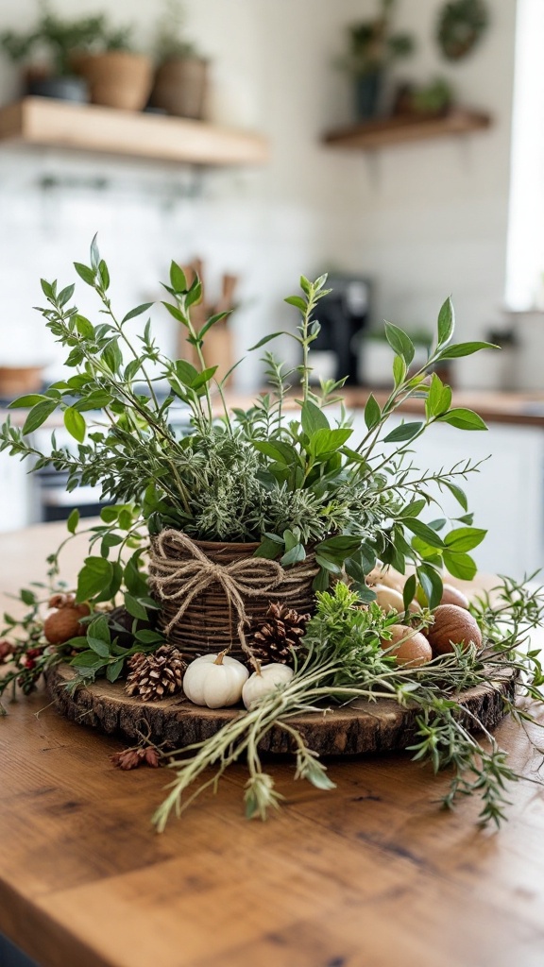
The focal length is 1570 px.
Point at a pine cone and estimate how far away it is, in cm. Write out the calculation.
Location: (279, 635)
Opposite edges: (263, 660), (294, 608)
Size in the image = √((294 − 263)² + (660 − 608)²) = 61 px
Real size ≈ 5.2 cm
Depth = focal length × real size ÷ size in the image = 1570 × 5.2 ÷ 61 = 133.8 cm
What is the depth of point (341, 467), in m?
1.416
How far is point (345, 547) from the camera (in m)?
1.384
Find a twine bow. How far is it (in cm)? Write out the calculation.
Location: (206, 574)
Opposite edges: (153, 566), (272, 590)
Size in the image = √((272 − 153)² + (590 − 566)²) = 121 px
Real size ≈ 10.7 cm
Depth = focal length × real size ÷ size in the image = 1570 × 10.7 ÷ 121 = 138.8 cm
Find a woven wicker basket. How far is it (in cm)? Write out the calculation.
Location: (217, 608)
Opposite edges: (159, 621), (312, 579)
Size in the image = √((312 − 159)² + (621 − 579)²) = 159 px
Real size ≈ 14.1 cm
Depth = focal length × real size ÷ size in the image = 1570 × 14.1 ÷ 159 = 139.2 cm
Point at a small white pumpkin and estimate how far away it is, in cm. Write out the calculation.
Location: (215, 681)
Opposite edges: (183, 686), (247, 675)
Size in the image = √((247 − 183)² + (686 − 675)²) = 65 px
Real size ≈ 5.6 cm
Depth = focal length × real size ÷ size in the image = 1570 × 5.6 ÷ 65 = 135.3 cm
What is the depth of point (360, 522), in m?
1.414
